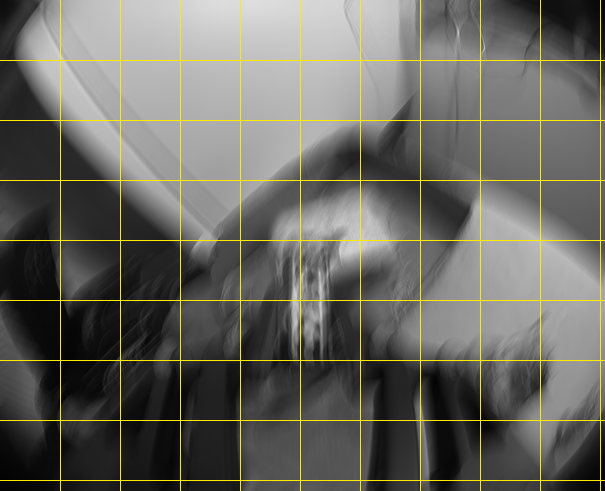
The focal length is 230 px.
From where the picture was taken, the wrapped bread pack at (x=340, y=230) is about 20 cm away.
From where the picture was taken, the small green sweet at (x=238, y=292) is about 24 cm away.
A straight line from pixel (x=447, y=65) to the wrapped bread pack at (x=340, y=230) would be 56 cm long.
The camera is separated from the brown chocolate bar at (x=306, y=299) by 11 cm.
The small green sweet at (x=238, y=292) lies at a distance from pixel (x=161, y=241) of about 23 cm.
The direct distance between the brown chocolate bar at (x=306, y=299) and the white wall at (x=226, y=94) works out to 23 cm.
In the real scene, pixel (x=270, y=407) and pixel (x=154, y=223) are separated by 34 cm, point to point.
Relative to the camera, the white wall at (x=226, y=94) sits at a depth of 21 cm.
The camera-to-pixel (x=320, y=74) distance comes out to 29 cm.
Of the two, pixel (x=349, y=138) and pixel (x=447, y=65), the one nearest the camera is pixel (x=349, y=138).
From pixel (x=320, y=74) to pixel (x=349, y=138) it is 15 cm.
